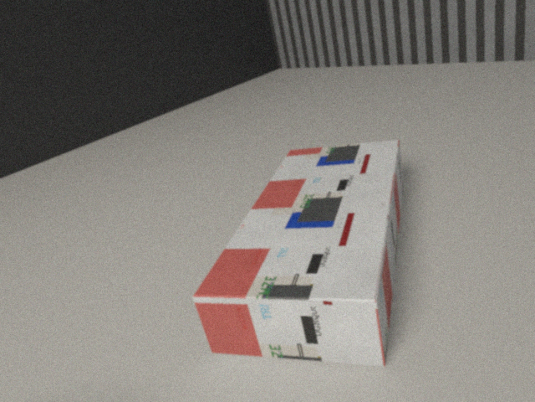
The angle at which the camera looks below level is 25 degrees.
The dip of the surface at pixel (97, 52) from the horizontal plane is 90 degrees.
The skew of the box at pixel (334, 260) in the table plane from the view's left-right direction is 73 degrees.
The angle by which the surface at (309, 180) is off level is 0 degrees.
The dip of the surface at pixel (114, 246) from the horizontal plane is 0 degrees.
